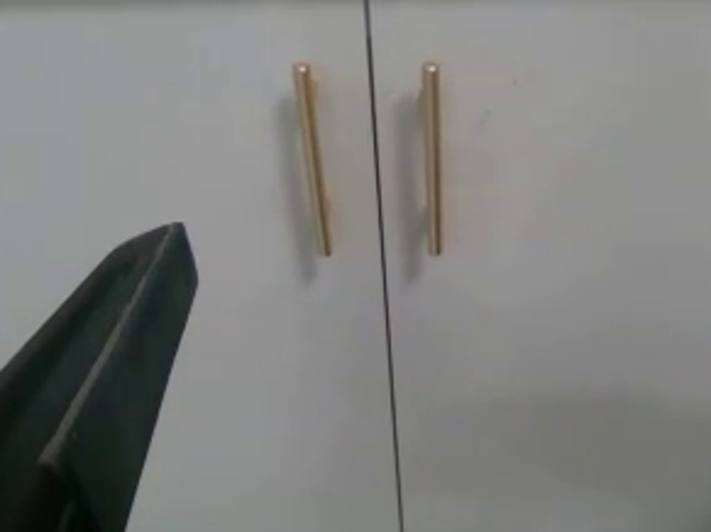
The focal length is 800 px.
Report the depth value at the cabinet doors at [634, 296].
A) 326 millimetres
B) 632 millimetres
B)
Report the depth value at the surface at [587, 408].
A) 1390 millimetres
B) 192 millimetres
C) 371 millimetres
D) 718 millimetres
D)
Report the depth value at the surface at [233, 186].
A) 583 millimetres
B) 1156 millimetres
A)
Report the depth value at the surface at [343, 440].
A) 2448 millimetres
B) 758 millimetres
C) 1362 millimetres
B)
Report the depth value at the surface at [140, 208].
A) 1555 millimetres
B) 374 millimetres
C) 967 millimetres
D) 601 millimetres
D)
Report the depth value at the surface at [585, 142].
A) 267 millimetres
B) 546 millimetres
B)
